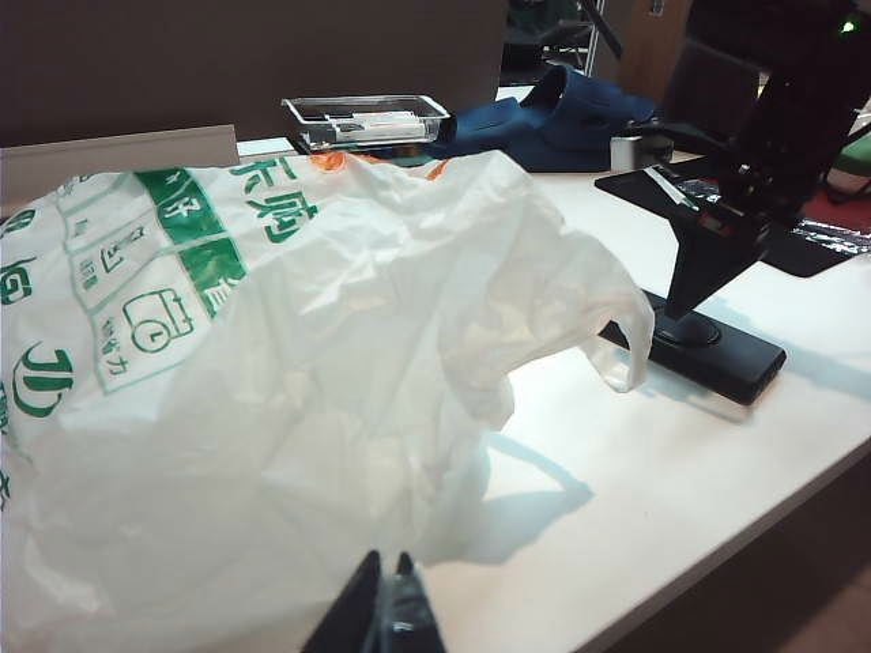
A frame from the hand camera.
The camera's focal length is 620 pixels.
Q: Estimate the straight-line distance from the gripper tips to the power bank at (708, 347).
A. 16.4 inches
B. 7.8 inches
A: A
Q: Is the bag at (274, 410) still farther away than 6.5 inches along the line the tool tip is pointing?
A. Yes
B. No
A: B
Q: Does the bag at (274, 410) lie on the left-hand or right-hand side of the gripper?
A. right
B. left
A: B
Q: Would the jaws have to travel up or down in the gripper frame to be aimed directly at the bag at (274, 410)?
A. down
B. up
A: A
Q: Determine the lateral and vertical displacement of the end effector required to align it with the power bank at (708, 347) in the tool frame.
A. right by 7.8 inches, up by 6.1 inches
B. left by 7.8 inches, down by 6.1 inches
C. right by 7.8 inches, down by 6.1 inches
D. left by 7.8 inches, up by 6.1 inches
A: C
